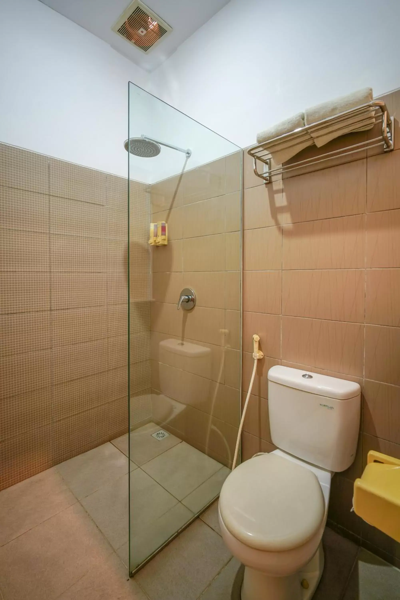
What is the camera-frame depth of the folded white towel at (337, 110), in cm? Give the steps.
Edge pixels: (304, 124), (372, 99)
True span across the line of sight ≈ 28.5 cm
Apparent span = √((372 − 304)² + (124 − 99)²) = 72 px
Focal length ≈ 270 px
Depth = focal length × true span ÷ apparent span = 270 × 28.5 ÷ 72 = 106.9 cm
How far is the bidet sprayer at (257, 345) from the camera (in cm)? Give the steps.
Edge pixels: (257, 334), (257, 360)
True span across the line of sight ≈ 14.1 cm
Apparent span = 360 − 334 = 26 px
Depth = focal length × true span ÷ apparent span = 270 × 14.1 ÷ 26 = 146.4 cm
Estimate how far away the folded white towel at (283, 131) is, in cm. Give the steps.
Edge pixels: (256, 143), (305, 119)
True span across the line of sight ≈ 24.0 cm
Apparent span = √((305 − 256)² + (143 − 119)²) = 55 px
Depth = focal length × true span ÷ apparent span = 270 × 24.0 ÷ 55 = 117.8 cm
